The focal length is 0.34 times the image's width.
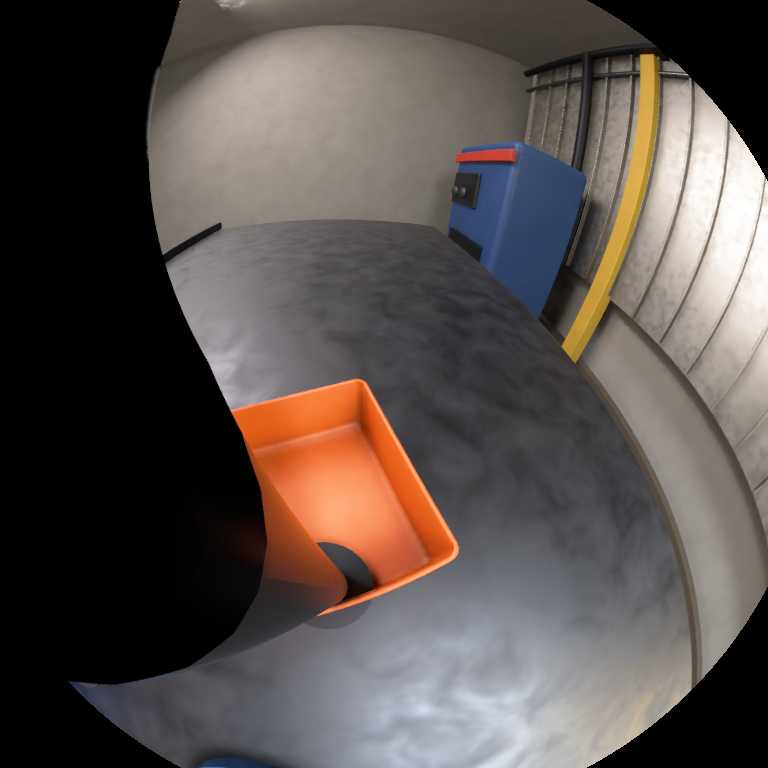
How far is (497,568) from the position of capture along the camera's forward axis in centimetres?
14.7

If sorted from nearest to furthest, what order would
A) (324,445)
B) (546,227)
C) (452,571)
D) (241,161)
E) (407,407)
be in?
1. (452,571)
2. (324,445)
3. (407,407)
4. (546,227)
5. (241,161)

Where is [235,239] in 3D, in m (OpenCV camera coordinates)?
(-0.520, -0.506, 0.716)

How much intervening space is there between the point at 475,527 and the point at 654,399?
193.5 centimetres

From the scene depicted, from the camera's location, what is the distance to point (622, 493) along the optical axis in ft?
0.61

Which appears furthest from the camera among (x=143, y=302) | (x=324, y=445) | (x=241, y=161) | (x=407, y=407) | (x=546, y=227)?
(x=241, y=161)

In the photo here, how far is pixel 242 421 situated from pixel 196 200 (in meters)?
3.61

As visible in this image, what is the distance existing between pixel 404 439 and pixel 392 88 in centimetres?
335.5

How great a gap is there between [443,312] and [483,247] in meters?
1.55

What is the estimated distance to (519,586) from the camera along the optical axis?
5.30 inches

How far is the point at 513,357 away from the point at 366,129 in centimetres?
304.9

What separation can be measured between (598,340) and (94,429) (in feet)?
7.80

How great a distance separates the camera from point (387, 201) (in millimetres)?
2464

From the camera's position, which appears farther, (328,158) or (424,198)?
(424,198)

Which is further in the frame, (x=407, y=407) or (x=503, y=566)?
(x=407, y=407)

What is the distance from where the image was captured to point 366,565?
5.42 inches

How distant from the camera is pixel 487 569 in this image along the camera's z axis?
0.15m

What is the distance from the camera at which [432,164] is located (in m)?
2.15

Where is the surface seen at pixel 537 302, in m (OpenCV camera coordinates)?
(1.198, -0.636, 1.733)

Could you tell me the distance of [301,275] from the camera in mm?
467

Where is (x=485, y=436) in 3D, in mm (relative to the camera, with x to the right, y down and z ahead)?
(97, 50, 235)

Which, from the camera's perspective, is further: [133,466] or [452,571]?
[452,571]

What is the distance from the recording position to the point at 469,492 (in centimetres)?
19.3
